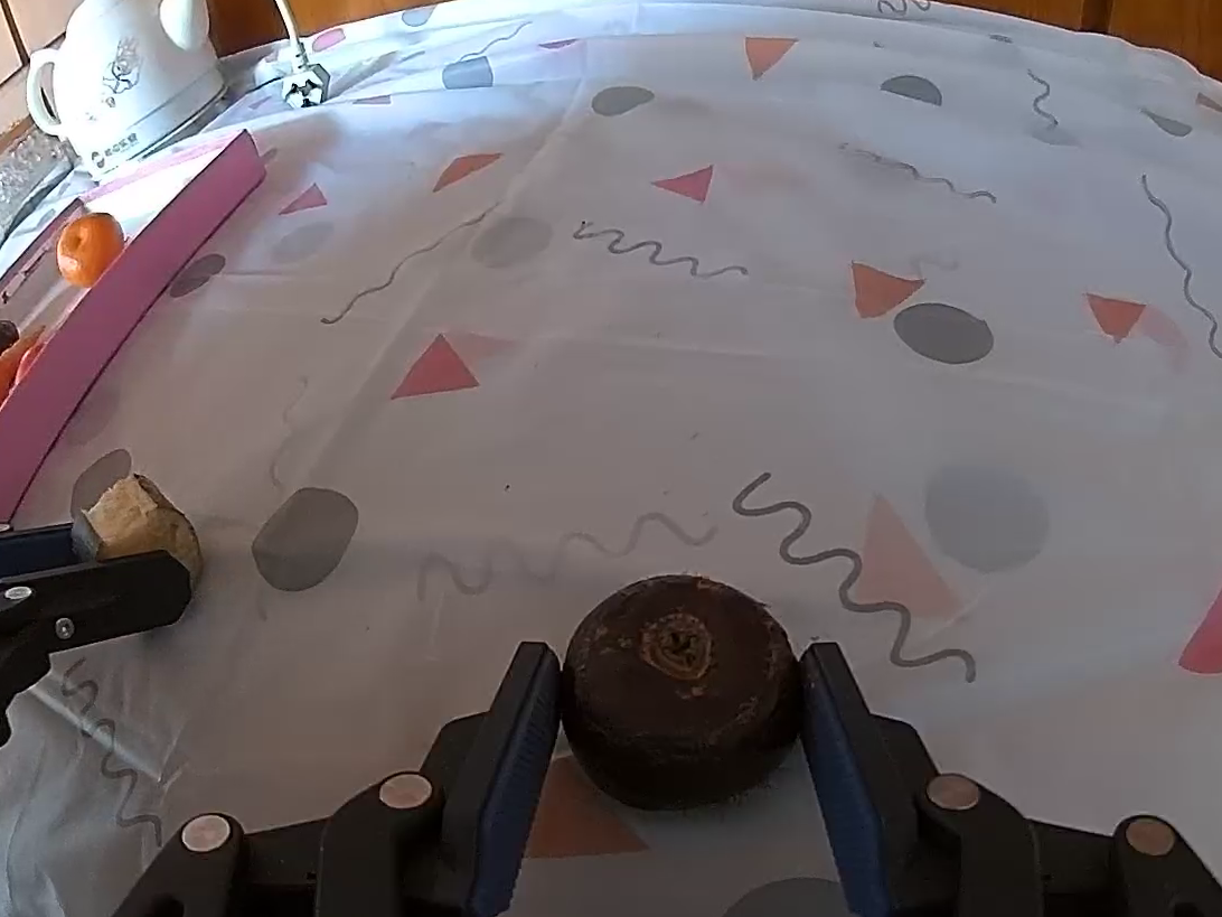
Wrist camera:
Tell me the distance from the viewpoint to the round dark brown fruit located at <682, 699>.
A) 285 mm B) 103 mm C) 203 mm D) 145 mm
B
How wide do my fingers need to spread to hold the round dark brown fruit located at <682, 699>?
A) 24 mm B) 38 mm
B
